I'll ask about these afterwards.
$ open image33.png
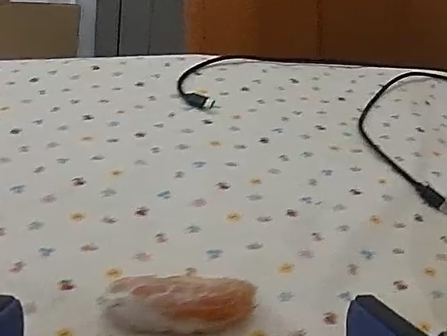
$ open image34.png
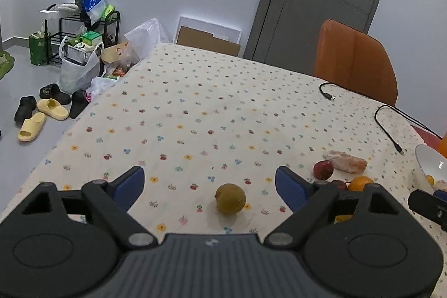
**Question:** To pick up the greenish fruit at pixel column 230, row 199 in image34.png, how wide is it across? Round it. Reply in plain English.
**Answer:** That'd be about 3cm.

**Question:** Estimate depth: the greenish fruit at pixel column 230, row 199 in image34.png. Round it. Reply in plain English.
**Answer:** 19cm, roughly.

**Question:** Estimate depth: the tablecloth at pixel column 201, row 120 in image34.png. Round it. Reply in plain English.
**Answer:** Around 31cm.

